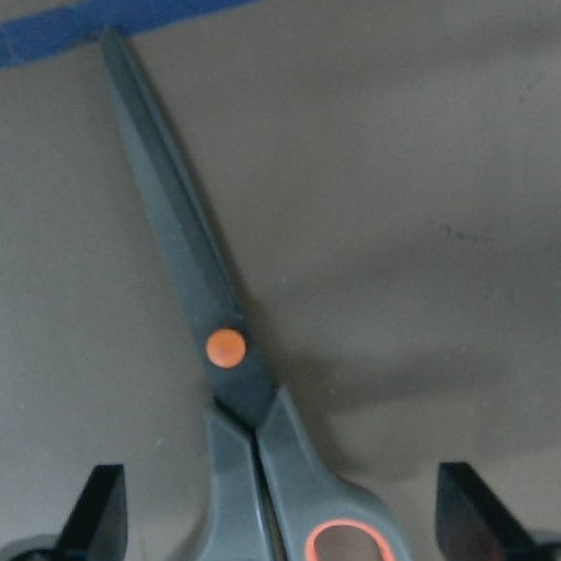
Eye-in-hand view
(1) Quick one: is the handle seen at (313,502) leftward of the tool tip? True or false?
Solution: false
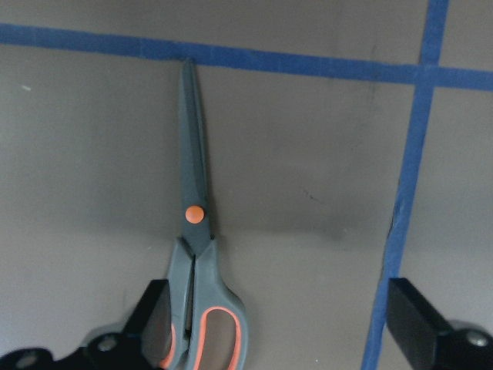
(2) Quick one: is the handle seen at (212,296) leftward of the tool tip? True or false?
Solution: true
